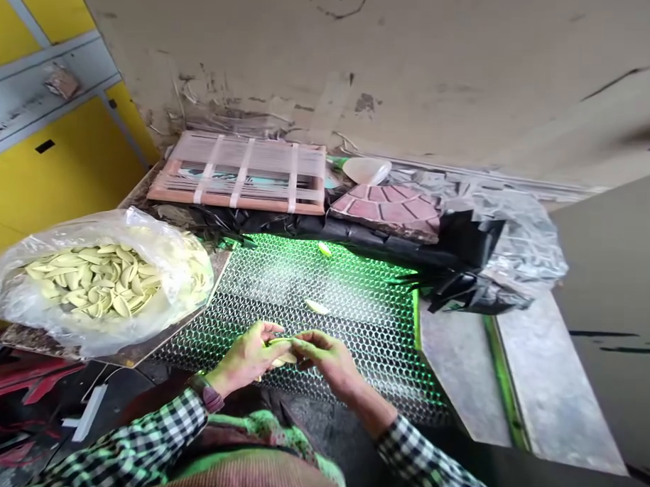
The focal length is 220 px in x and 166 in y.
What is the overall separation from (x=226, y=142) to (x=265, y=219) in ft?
0.784

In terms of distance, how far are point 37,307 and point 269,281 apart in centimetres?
40.1

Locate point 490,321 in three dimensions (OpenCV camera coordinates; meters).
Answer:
(0.328, 0.213, 0.562)

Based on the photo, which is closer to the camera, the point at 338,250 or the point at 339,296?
the point at 339,296

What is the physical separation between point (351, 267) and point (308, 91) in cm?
47.1

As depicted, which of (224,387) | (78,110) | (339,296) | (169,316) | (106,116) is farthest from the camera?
(106,116)

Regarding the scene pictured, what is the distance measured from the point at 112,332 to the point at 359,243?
17.90 inches

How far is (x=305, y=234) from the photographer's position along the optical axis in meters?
0.402

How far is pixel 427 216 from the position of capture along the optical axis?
1.484ft

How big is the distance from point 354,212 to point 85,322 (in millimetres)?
498

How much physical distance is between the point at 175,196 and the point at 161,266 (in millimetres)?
150

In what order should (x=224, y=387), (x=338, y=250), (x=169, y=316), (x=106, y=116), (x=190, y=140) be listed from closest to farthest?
(x=224, y=387) < (x=169, y=316) < (x=190, y=140) < (x=338, y=250) < (x=106, y=116)

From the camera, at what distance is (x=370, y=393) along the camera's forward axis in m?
0.317

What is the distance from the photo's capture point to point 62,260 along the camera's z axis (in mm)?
299

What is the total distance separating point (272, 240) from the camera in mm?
547

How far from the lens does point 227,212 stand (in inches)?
14.50

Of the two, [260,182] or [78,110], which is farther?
[78,110]

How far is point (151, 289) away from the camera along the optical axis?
32.7cm

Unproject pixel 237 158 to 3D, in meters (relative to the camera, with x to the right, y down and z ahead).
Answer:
(-0.169, -0.223, 0.418)

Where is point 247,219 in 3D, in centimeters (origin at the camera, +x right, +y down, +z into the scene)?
(-13.4, -5.7, 37.5)

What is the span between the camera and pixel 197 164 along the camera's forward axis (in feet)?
1.297

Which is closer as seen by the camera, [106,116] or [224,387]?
[224,387]

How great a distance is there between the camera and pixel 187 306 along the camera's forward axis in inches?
13.98
